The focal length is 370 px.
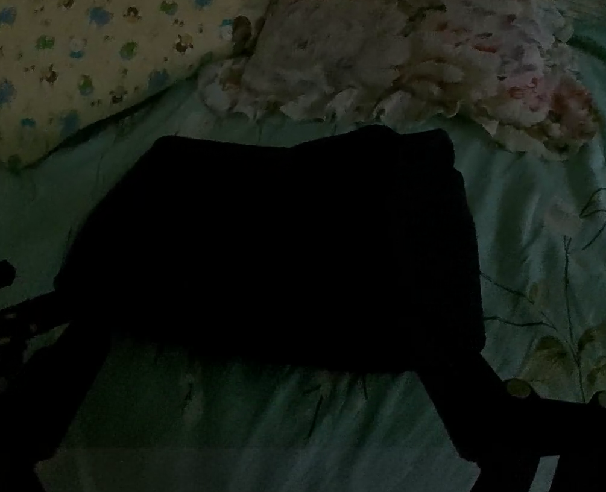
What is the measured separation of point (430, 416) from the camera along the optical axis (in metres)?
0.170

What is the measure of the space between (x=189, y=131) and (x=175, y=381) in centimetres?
31.5

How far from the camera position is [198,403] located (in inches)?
7.61

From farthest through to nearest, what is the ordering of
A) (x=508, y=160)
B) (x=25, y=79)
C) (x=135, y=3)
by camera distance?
(x=135, y=3)
(x=25, y=79)
(x=508, y=160)

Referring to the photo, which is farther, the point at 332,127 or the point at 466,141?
the point at 332,127

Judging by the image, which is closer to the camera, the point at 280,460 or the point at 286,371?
the point at 280,460

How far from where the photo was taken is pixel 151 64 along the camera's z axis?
0.424m

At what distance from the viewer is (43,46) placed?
337 mm

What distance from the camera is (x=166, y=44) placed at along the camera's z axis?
1.388 ft

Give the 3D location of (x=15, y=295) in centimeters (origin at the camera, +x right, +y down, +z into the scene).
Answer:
(-26.9, 5.7, 27.4)

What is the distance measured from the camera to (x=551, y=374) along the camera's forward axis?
16.2cm

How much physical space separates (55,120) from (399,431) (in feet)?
1.609

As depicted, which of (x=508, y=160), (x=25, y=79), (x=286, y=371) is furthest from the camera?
(x=25, y=79)

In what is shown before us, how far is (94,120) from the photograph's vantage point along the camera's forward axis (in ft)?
1.378

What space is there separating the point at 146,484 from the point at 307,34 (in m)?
0.453

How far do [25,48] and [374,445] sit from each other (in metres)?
0.545

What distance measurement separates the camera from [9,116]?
0.330 meters

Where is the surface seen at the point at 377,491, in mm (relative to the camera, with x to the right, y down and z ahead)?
(39, 118, 147)

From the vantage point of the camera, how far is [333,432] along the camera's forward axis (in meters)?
0.174

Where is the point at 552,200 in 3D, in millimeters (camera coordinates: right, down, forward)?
(192, -28, 235)

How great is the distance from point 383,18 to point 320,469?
0.402 meters

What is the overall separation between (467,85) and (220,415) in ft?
1.138
